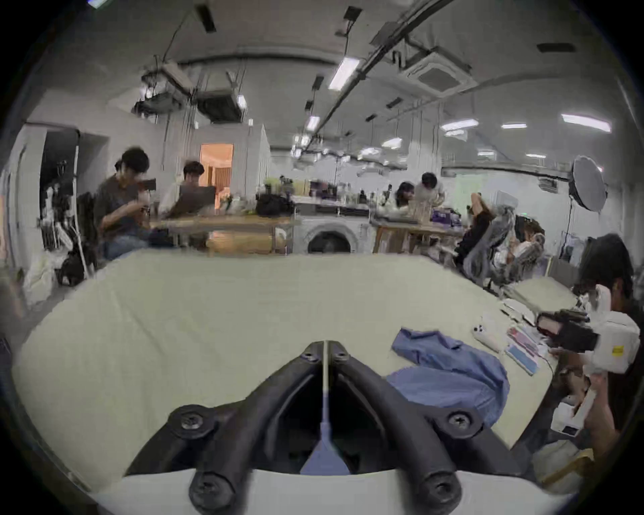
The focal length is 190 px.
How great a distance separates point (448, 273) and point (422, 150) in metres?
6.46

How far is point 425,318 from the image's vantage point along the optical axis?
1.877 ft

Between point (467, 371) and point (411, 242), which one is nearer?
point (467, 371)

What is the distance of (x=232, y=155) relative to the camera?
4.97 meters

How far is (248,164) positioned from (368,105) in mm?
5648

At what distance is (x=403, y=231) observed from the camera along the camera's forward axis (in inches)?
60.46

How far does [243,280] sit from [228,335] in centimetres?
32.5

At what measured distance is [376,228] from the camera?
155.8 centimetres

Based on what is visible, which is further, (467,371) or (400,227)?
(400,227)

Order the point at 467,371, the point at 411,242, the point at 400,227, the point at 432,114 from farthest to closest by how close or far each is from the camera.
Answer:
the point at 432,114 > the point at 411,242 > the point at 400,227 > the point at 467,371

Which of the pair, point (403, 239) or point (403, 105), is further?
point (403, 105)

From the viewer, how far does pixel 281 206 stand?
122.4cm

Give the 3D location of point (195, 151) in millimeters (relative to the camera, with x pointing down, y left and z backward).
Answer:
(-3340, 3951, -4483)

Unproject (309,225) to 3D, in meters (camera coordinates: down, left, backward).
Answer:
(-0.232, 0.093, -1.352)

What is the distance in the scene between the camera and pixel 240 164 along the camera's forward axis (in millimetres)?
5146

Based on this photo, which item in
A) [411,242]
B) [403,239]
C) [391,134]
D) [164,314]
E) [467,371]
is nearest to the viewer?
[467,371]

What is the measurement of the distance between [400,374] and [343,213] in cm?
119.2

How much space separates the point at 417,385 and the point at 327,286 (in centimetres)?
49.4

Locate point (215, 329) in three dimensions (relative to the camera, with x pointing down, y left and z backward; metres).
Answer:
(0.183, 0.274, -0.421)

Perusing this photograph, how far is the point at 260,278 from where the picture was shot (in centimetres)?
74.5

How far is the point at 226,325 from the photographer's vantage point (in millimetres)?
446

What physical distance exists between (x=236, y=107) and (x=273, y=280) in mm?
5772

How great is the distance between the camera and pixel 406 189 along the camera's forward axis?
2.16m
